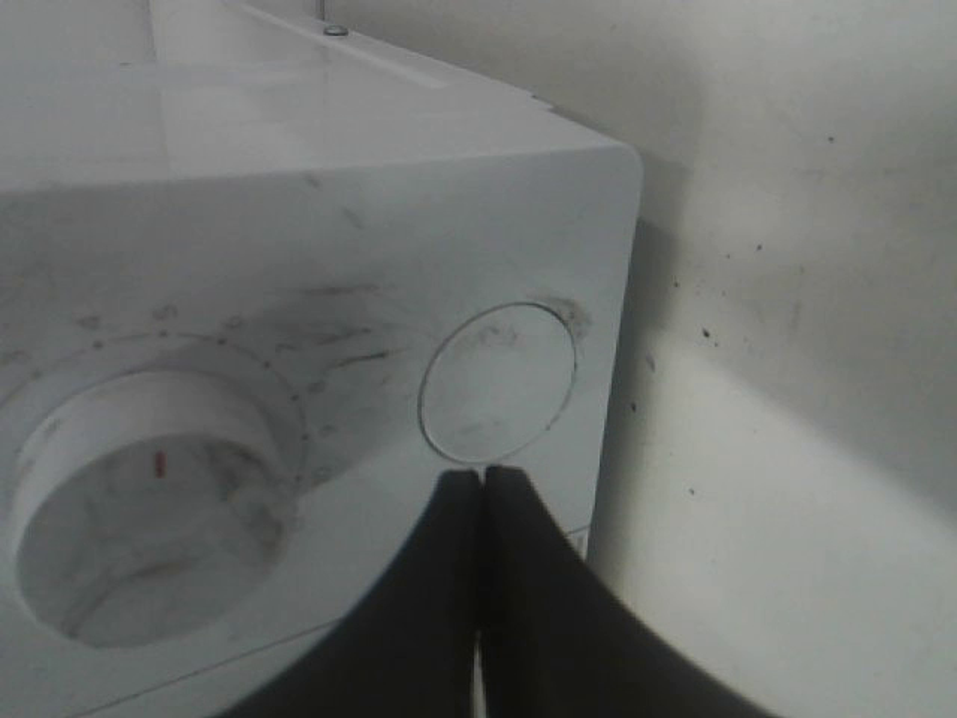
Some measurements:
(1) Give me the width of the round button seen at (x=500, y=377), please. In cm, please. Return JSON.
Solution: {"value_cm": 3.5}
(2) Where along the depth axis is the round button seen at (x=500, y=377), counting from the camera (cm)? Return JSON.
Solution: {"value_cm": 14.5}
